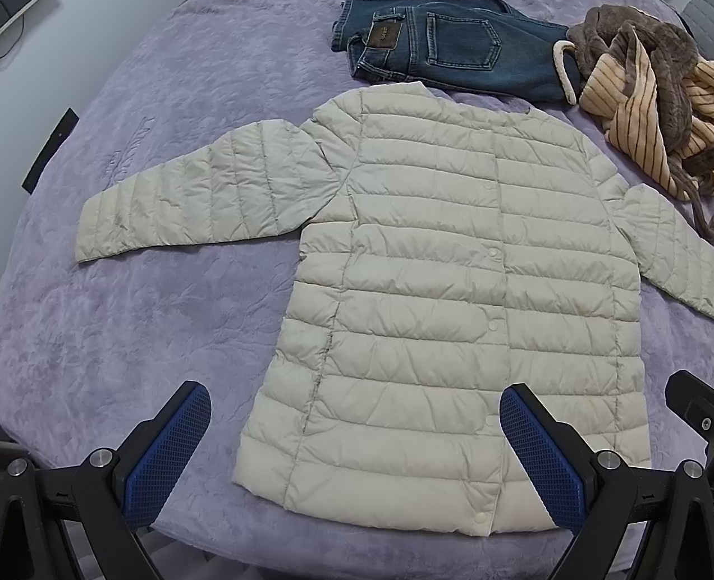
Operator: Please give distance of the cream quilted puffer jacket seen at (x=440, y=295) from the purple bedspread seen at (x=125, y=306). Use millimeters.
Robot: 383 mm
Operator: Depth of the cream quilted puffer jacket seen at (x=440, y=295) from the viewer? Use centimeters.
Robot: 33.2 cm
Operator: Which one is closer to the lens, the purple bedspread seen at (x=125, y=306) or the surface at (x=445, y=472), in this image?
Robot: The surface at (x=445, y=472)
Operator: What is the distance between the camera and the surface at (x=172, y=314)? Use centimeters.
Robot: 36.6 cm
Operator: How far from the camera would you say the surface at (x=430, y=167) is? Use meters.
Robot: 0.399 m
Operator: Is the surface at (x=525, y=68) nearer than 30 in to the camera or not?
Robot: Yes
